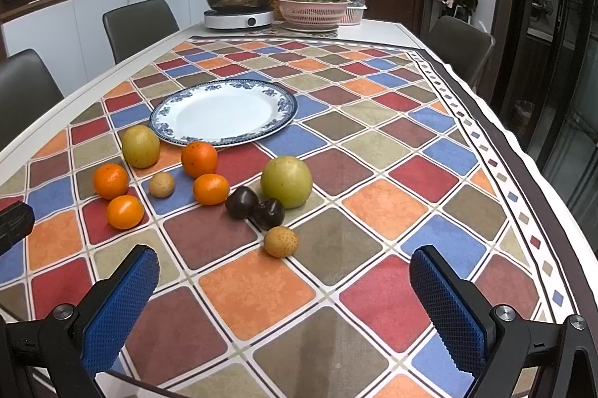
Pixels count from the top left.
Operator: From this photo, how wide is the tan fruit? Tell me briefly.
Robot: 0.028 m
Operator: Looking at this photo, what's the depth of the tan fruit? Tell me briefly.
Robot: I'd estimate 0.230 m.
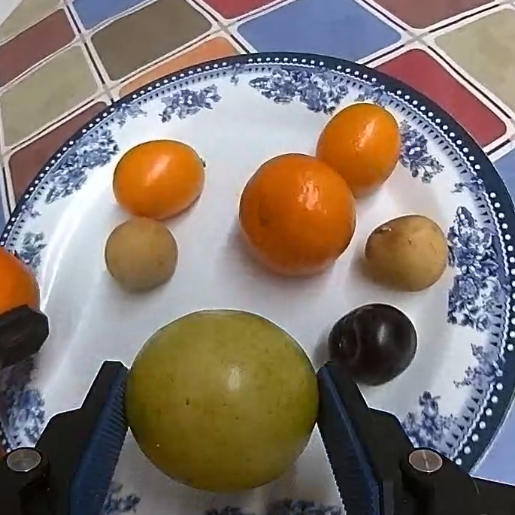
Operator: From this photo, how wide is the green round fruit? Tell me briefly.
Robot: 0.046 m
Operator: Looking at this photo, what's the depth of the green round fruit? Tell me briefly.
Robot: I'd estimate 0.096 m.
